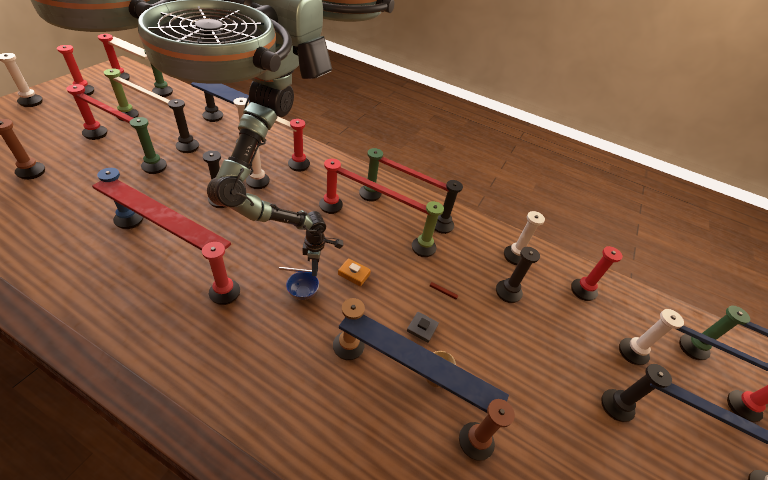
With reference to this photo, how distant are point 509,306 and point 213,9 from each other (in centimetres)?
137.2

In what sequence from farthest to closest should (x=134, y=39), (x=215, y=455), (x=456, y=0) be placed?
(x=456, y=0), (x=134, y=39), (x=215, y=455)

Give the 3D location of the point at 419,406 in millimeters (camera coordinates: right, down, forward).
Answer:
(113, 532, 1307)

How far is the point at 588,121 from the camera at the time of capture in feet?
14.289

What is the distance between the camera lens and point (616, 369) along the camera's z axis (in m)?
1.488

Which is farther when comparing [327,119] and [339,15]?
[327,119]

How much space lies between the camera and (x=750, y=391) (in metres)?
1.426

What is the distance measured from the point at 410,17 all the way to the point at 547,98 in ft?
5.825

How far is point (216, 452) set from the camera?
3.445ft

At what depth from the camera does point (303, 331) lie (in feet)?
4.723

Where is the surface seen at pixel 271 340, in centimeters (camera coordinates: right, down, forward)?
(-38.6, 34.4, 140.1)

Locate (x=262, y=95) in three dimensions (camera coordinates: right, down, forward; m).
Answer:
(-0.331, -0.394, 1.115)

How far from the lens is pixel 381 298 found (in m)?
1.577

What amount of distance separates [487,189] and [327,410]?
2.692 m

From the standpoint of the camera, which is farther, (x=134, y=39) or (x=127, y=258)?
(x=134, y=39)

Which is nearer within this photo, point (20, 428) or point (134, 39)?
point (20, 428)

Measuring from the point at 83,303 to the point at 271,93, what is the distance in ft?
3.293

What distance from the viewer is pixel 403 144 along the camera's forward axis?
12.658 ft

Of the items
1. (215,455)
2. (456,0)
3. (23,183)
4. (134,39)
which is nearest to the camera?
(215,455)

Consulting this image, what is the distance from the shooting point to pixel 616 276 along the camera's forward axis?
181.2 cm

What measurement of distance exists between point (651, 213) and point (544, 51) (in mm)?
1917

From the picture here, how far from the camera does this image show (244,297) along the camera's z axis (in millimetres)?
1506

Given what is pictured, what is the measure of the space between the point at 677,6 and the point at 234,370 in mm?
4379
